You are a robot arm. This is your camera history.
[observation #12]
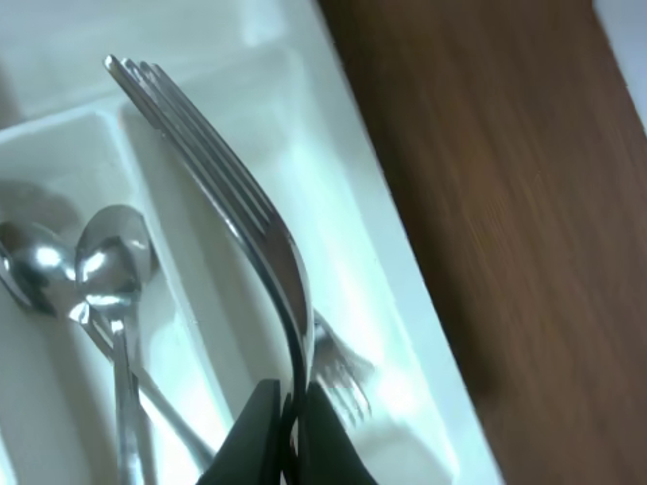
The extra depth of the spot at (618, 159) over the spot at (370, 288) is 0.07 m.
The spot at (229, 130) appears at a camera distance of 0.26 m.
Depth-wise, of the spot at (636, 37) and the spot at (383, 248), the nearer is the spot at (383, 248).
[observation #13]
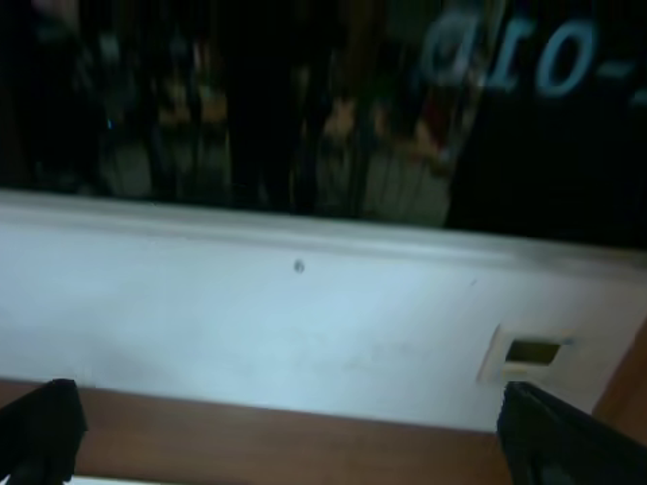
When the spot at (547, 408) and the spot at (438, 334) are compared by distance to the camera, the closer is the spot at (547, 408).
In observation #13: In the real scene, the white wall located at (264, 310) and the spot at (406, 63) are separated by 0.44 m, point to point.
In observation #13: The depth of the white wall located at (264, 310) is 0.74 m.
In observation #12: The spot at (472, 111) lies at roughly 0.30 m from the camera.
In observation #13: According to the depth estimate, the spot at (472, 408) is 0.84 m from the camera.
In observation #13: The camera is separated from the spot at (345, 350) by 0.78 m.
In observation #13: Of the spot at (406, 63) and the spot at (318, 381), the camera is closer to the spot at (406, 63).
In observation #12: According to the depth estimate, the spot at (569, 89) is 0.32 m from the camera.
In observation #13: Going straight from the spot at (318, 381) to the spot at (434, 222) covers 0.36 m.
